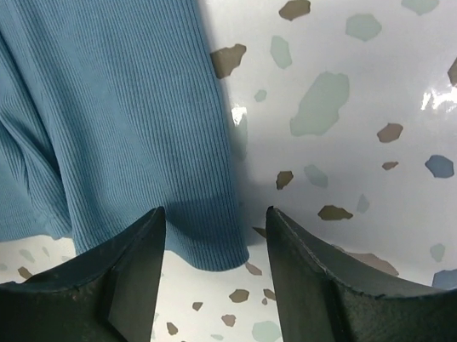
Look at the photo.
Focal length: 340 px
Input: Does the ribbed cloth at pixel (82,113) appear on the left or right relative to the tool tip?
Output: left
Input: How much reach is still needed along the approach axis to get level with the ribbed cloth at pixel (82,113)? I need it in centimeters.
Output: 4.2 cm
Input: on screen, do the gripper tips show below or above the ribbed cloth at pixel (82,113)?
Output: below
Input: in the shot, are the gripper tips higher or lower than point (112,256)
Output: higher
